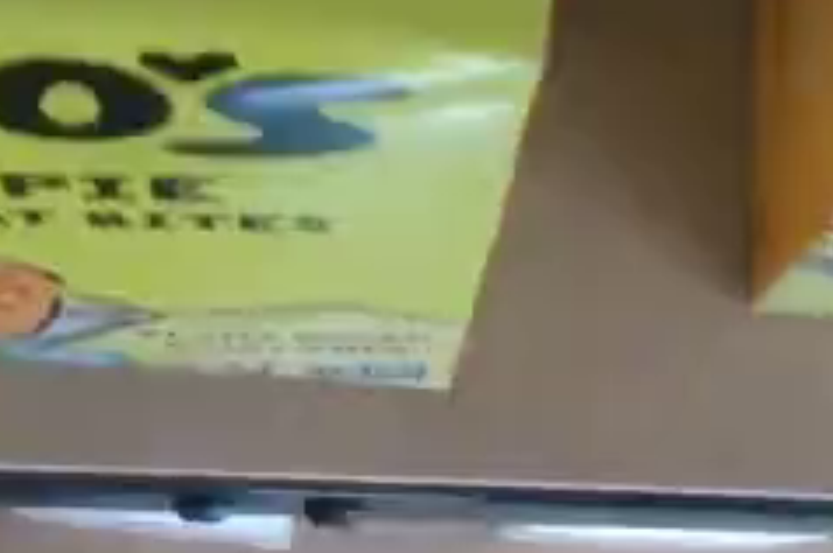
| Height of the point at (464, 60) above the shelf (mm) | 146 |
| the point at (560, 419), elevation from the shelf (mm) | 0 |
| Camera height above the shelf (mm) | 312 |
